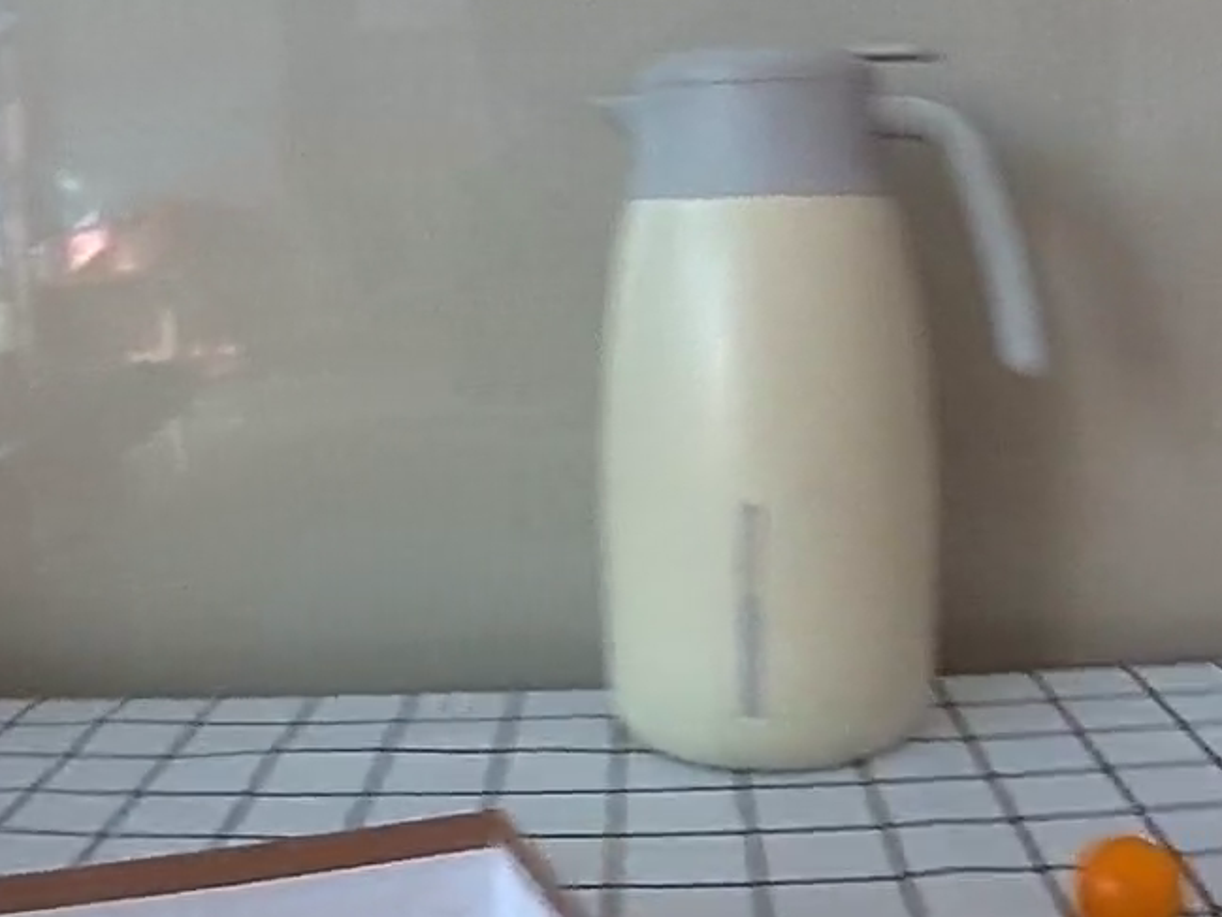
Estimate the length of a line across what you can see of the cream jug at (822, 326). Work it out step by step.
True size ~ 27.0 cm
Edges: (822, 49), (822, 769)
Size in the image = 769 - 49 = 720 px
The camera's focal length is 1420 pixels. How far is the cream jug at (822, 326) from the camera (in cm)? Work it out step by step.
Distance = focal length * true size / size in the image = 1420 * 27.0 / 720 = 53.2 cm
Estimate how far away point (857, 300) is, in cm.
50.1
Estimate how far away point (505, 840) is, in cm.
38.9
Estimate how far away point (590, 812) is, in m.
0.51
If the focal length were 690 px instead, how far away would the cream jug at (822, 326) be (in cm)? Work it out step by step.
Distance = focal length * true size / size in the image = 690 * 27.0 / 720 = 25.9 cm
